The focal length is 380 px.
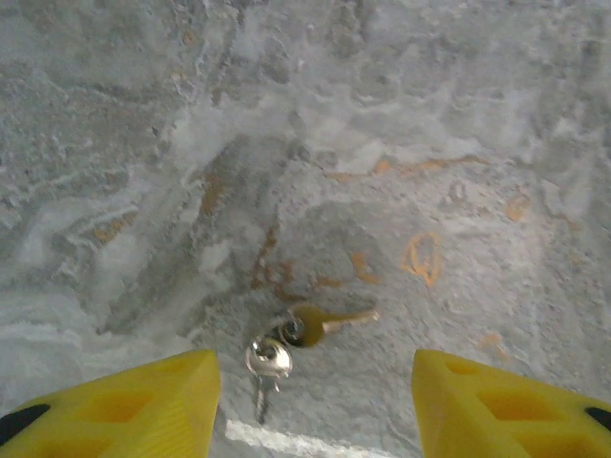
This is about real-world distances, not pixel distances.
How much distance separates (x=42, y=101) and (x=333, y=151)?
0.074m

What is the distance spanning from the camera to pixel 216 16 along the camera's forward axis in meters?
0.093

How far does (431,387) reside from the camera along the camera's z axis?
0.079 m

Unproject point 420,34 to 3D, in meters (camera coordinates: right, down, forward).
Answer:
(0.030, -0.053, 0.101)

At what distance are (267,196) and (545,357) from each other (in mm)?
112

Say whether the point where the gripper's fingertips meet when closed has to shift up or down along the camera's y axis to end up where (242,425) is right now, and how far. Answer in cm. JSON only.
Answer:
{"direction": "down", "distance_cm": 2.7}

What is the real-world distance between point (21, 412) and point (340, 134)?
91mm

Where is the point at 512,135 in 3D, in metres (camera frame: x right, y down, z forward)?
(0.060, -0.028, 0.111)

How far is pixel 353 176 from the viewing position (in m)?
0.106

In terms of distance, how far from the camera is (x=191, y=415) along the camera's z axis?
0.248ft

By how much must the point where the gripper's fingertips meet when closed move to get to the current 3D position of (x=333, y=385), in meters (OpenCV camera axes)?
(0.006, 0.015, 0.027)

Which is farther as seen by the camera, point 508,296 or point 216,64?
point 508,296

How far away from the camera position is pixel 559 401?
6.5 centimetres

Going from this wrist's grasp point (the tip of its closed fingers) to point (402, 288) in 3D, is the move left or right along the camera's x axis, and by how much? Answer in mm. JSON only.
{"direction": "right", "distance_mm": 27}

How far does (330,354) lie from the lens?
11.7 centimetres

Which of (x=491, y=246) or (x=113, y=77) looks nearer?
(x=113, y=77)

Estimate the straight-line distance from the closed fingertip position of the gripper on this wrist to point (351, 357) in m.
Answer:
0.029

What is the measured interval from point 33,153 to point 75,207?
1.6cm

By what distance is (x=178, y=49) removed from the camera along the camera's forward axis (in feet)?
0.305

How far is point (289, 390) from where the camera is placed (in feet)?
0.386

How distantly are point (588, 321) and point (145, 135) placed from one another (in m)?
0.155

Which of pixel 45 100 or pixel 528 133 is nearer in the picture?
pixel 45 100

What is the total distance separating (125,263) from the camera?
10.2 centimetres

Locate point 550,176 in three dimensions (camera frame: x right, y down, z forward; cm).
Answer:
(7.5, -1.7, 11.6)

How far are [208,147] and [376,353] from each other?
8.1 centimetres
